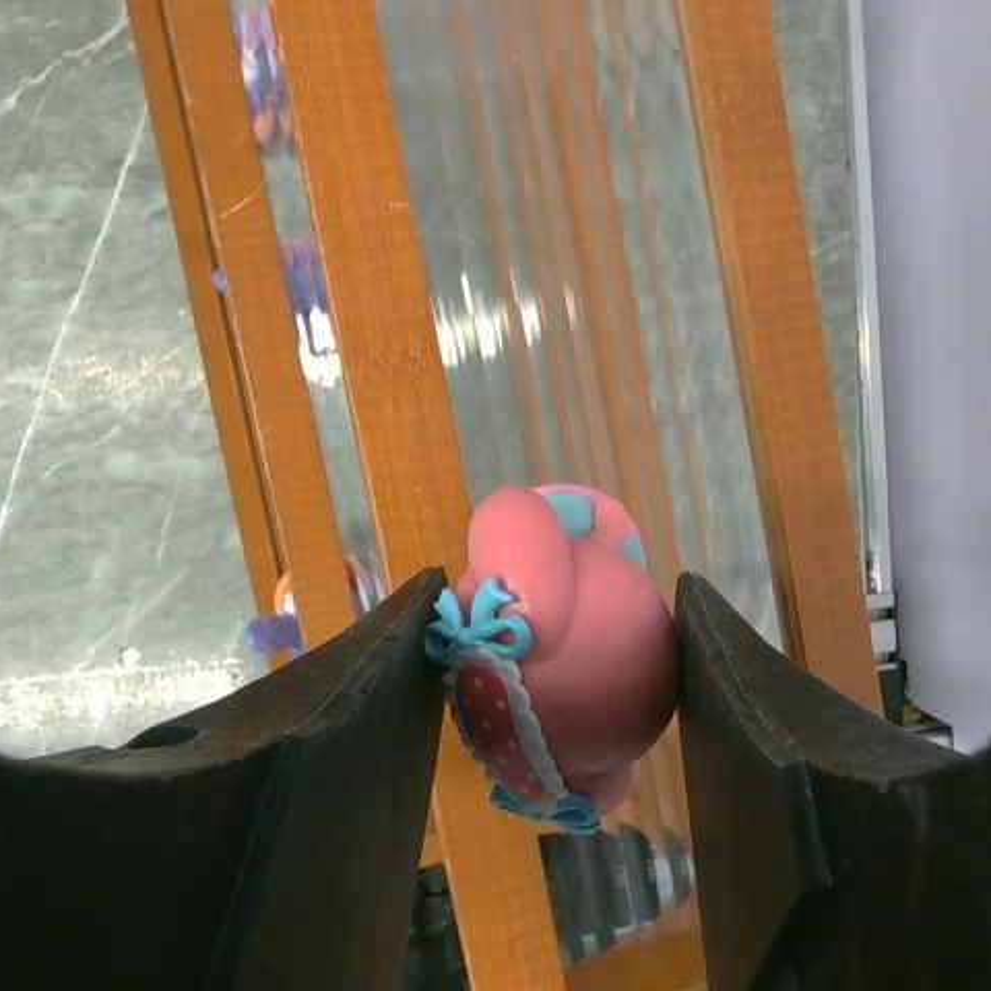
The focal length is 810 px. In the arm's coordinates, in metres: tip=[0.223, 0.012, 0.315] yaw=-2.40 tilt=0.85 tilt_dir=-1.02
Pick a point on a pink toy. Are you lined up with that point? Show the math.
Pink toy: at (562, 672)
Where the gripper would land if it went straight down: (560, 592)
Error right in the picture: about -0.004 m
Error up in the picture: about -0.007 m
Picture right, in the arm's axes = (cos(yaw), sin(yaw)) = (cos(-2.40), sin(-2.40)) = (-0.737, -0.675)
Picture up, in the arm's axes = (-sin(yaw), cos(yaw)) = (0.675, -0.737)
Move = error right * picture right + error up * picture up = -0.004 * (-0.737, -0.675) + (-0.007) * (0.675, -0.737) = (-0.002, 0.008) m
Target = tip + move = (0.223, 0.012) + (-0.002, 0.008) = (0.221, 0.020) m
Distance to move = sqrt((-0.002)^2 + 0.008^2) = 0.008 m
Lined up (within 0.02 m)? 0.008 < 0.02, so yes
